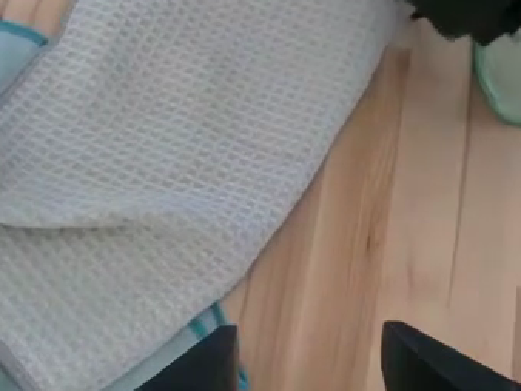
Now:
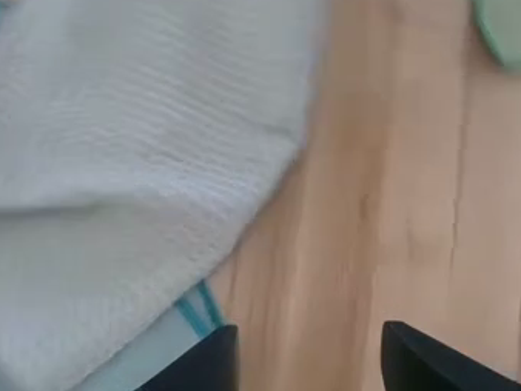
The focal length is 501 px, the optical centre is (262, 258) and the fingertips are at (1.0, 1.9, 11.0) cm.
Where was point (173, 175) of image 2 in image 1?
[195, 199]
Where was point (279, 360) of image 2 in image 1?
[284, 384]
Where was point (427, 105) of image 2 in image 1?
[431, 150]
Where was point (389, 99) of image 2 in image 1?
[396, 141]
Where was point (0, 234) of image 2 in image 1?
[31, 250]
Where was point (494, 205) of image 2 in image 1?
[490, 245]
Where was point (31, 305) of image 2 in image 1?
[56, 318]
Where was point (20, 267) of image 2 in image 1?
[48, 282]
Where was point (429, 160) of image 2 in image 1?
[431, 200]
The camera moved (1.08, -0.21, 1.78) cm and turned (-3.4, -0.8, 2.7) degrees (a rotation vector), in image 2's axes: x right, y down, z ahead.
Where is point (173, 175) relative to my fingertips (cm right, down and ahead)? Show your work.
In image 1: (195, 199)
Lens distortion: small
With the camera's turn undone = (195, 199) rotated by (3.4, 0.8, -2.7) degrees = (198, 172)
Shift in x = 198 - 173 = 25 px
Pixels from centre = 198 - 262 = -64 px
Depth = (focal length · move right - pixels from centre · move ahead) / shift = (501 · 1.08 - (-64) · 1.78) / 25 = (541.08 - (-113.92)) / 25 = 655 / 25 = 26.2 cm
Right of the camera = (x - centre x) · depth / focal length = (173 - 262) · 26.2 / 501 = -4.7 cm
Down from the camera = (y - centre y) · depth / focal length = (175 - 258) · 26.2 / 501 = -4.3 cm
Offset = (right, down, depth) - fingertips = (-4.7, -4.3, 26.2) - (1.0, 1.9, 11.0) = (-5.7, -6.2, 15.2) cm
Between the fingers? no
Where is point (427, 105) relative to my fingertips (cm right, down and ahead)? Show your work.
In image 1: (431, 150)
Lens distortion: small
With the camera's turn undone = (431, 150) rotated by (3.4, 0.8, -2.7) degrees = (435, 110)
Shift in x = 435 - 427 = 8 px, too small to triangulate
Depth ≈ 29.5 cm
Right of the camera = (x - centre x) · depth / focal length = (427 - 262) · 29.5 / 501 = 9.7 cm
Down from the camera = (y - centre y) · depth / focal length = (105 - 258) · 29.5 / 501 = -9.0 cm
Offset = (right, down, depth) - fingertips = (9.7, -9.0, 29.5) - (1.0, 1.9, 11.0) = (8.7, -10.9, 18.5) cm
Between the fingers? no
